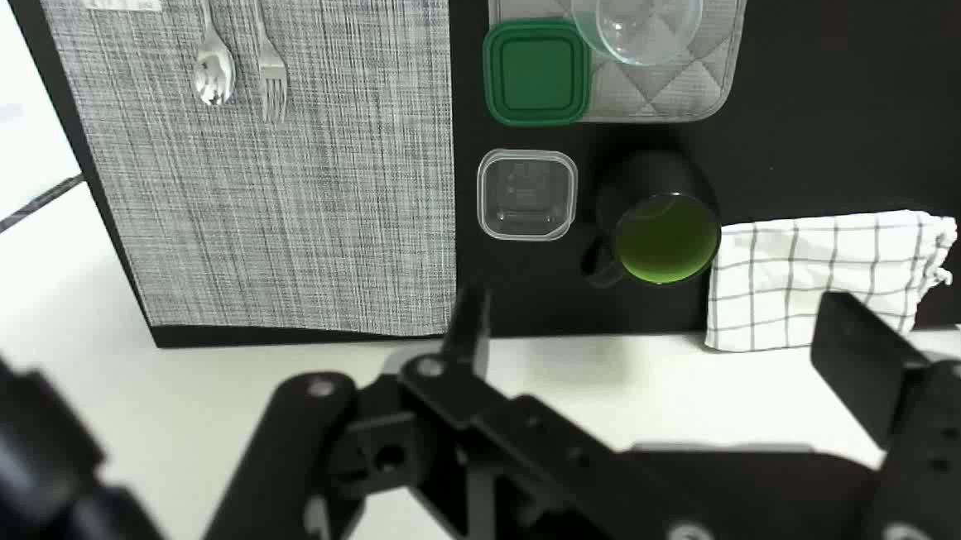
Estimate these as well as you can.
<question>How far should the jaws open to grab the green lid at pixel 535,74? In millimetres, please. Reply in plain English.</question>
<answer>The width of the green lid at pixel 535,74 is 90 mm.</answer>
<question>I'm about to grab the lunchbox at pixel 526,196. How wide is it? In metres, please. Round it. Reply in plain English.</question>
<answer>The true width of the lunchbox at pixel 526,196 is 0.09 m.</answer>
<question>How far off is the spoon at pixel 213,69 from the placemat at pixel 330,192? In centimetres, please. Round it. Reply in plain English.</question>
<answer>In the real scene, the placemat at pixel 330,192 and the spoon at pixel 213,69 are separated by 14 cm, point to point.</answer>
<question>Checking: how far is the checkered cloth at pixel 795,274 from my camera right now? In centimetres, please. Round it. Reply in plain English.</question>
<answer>From the viewpoint of this photo, the checkered cloth at pixel 795,274 is 62 cm away.</answer>
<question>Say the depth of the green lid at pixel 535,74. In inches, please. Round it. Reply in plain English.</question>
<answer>From the lens, the green lid at pixel 535,74 is about 20 in away.</answer>
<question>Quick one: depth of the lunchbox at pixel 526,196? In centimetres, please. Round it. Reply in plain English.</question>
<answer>The depth of the lunchbox at pixel 526,196 is 57 cm.</answer>
